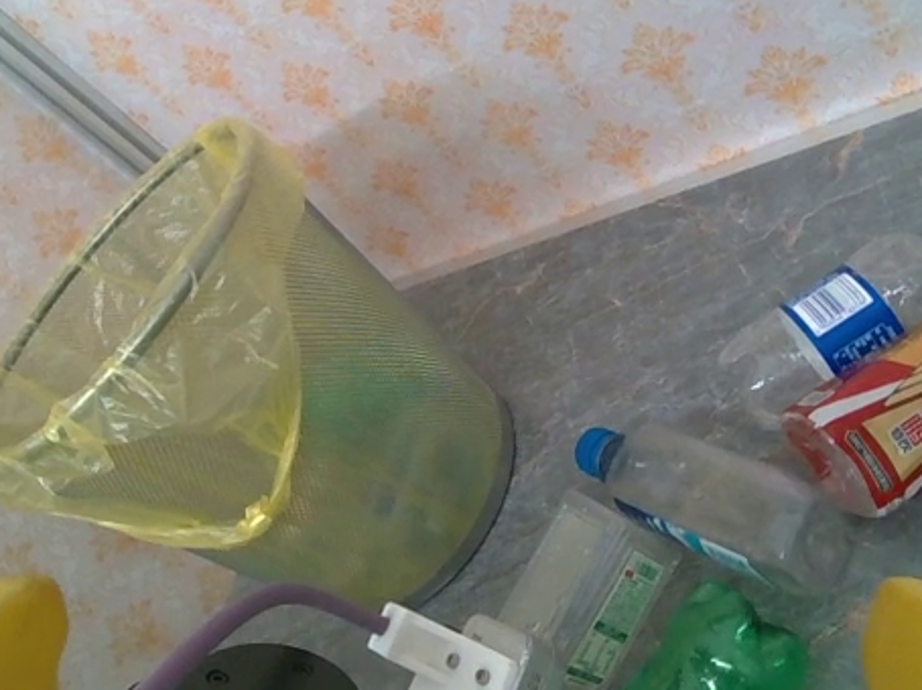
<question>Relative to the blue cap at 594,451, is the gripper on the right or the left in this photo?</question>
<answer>left</answer>
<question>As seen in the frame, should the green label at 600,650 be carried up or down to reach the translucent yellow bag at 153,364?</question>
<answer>up</answer>
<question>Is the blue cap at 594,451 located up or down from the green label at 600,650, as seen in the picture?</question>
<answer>up</answer>
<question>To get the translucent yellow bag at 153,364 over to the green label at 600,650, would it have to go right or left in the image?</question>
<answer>right</answer>
